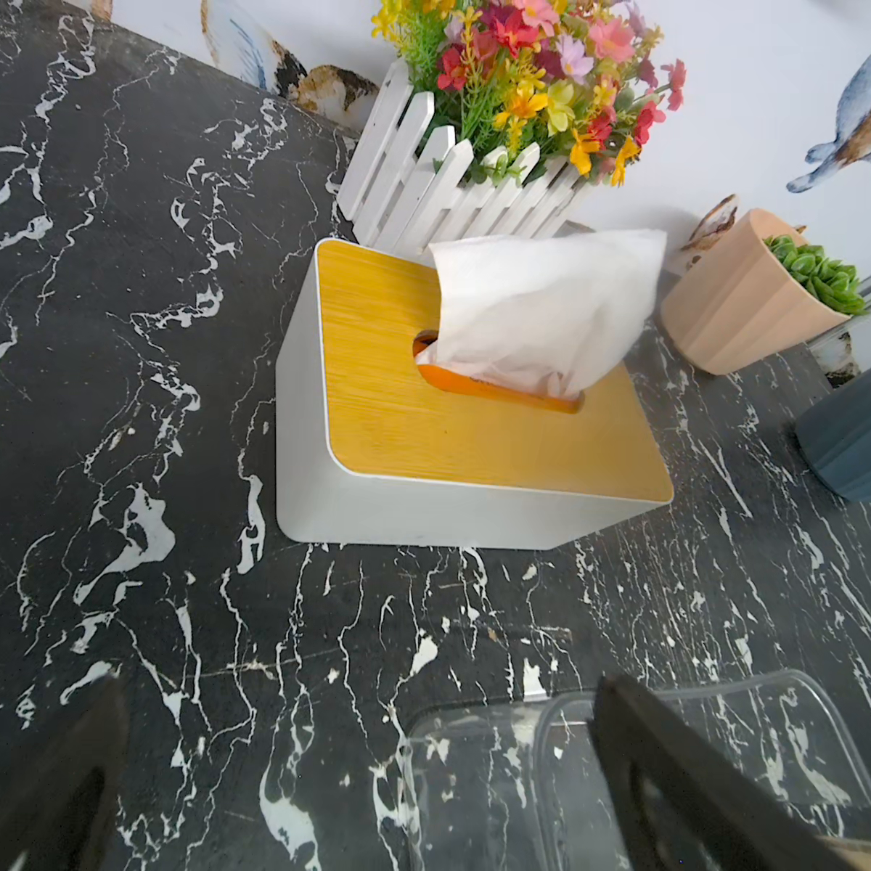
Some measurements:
Q1. How far are the fingers' ends from the bamboo lid seen at (x=439, y=430), in centimeters?
A1. 14.0

